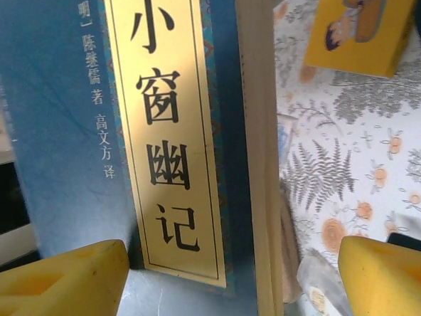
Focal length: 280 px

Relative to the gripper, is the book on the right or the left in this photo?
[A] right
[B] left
[A] right
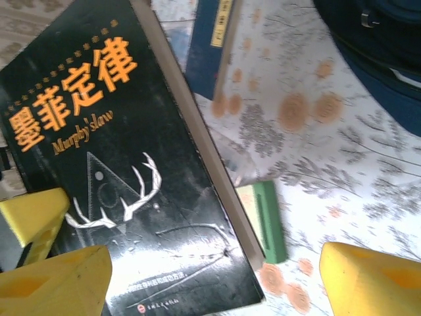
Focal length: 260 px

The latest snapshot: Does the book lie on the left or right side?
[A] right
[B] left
[B] left
